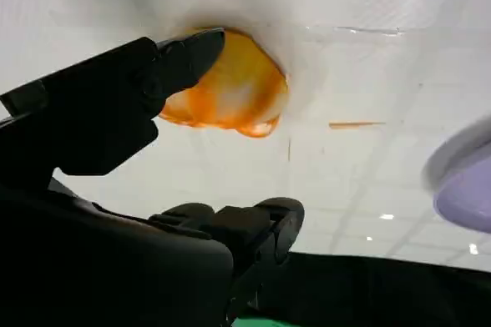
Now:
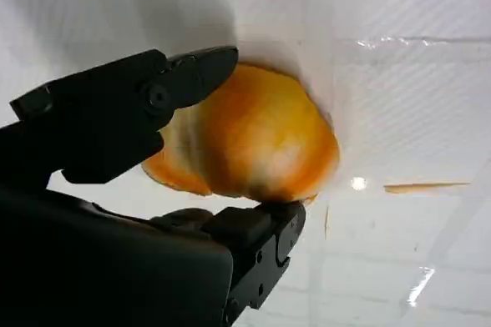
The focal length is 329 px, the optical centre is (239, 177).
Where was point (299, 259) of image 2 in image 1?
[269, 174]
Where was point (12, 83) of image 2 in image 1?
[45, 38]
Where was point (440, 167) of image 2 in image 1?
[365, 112]
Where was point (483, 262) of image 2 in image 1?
[400, 179]
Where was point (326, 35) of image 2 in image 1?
[286, 21]
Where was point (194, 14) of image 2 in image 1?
[194, 0]
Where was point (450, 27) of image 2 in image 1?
[365, 22]
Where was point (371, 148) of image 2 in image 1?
[318, 97]
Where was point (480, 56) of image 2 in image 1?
[385, 41]
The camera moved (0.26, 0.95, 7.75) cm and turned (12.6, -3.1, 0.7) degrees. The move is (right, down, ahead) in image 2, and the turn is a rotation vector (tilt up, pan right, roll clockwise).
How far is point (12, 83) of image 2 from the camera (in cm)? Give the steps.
Same point in image 1: (45, 38)
Lens distortion: small
Corrected for the turn = (45, 38) rotated by (-12.6, 3.1, -0.7) degrees = (78, 122)
Disparity in x = 78 - 12 = 66 px
Pixels from centre = 78 - 239 = -161 px
Depth = (focal length * move right - pixels from centre * move ahead) / disparity = (329 * 0.26 - (-161) * 7.75) / 66 = (85.54 - (-1247.75)) / 66 = 1333.29 / 66 = 20.2 cm
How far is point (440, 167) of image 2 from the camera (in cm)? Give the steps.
Same point in image 1: (365, 112)
Lens distortion: small
Corrected for the turn = (365, 112) rotated by (-12.6, 3.1, -0.7) degrees = (383, 183)
Disparity in x = 383 - 440 = -57 px
Pixels from centre = 383 - 239 = 144 px
Depth = (focal length * move right - pixels from centre * move ahead) / disparity = (329 * 0.26 - 144 * 7.75) / (-57) = (85.54 - 1116) / (-57) = -1030.46 / (-57) = 18.1 cm
